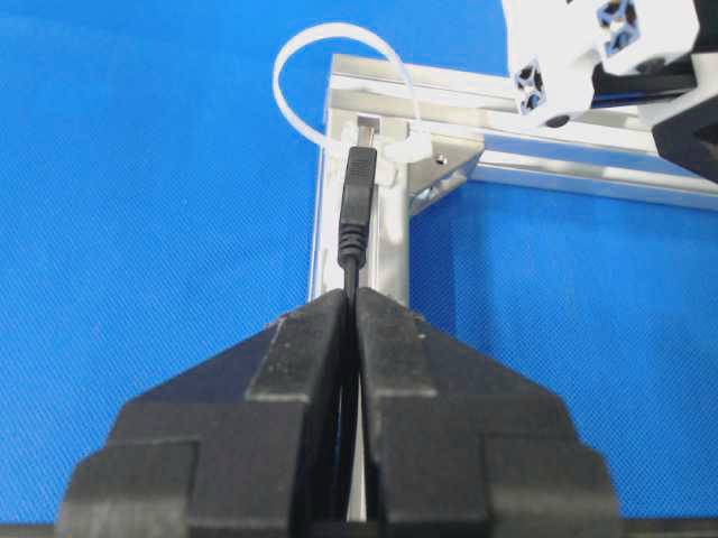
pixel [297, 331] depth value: 124 mm.
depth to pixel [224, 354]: 113 mm.
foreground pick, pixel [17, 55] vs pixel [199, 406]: Pixel [199, 406].
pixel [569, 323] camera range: 264 mm.
